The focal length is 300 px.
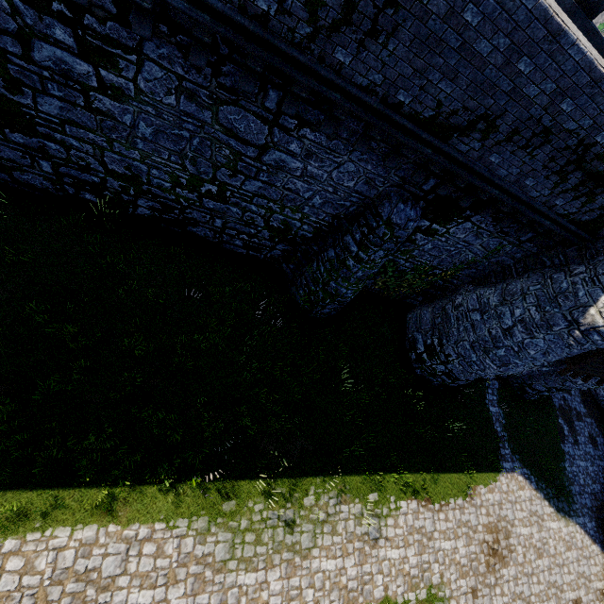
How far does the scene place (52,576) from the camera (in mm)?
7008

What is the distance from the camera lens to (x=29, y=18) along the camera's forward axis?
557 cm

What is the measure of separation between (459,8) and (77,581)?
1399 centimetres

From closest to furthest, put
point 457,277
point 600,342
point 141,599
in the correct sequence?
point 141,599, point 600,342, point 457,277

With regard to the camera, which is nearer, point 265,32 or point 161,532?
point 265,32

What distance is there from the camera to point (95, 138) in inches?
309

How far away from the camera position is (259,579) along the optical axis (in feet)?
29.1

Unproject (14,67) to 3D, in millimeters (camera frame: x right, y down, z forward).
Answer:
(-6040, -4929, 6348)

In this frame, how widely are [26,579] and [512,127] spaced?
48.7 ft

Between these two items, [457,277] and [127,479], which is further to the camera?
[457,277]

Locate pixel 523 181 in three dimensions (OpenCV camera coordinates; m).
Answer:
(5.87, -3.19, 8.02)

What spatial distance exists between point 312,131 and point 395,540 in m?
14.0

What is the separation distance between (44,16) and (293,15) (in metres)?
4.64

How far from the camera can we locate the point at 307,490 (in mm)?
10414

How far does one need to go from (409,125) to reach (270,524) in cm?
1175

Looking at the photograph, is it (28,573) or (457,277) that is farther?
(457,277)

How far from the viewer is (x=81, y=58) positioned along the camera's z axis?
6156mm

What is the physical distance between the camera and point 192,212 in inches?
410

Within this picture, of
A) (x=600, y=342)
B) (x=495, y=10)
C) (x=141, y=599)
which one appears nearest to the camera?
(x=495, y=10)

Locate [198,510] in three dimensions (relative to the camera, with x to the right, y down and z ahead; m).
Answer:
(-3.00, 6.03, 8.76)

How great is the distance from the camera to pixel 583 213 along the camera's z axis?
356 inches

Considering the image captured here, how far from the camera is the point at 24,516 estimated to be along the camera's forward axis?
7.21 m

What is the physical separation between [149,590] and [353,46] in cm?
1303
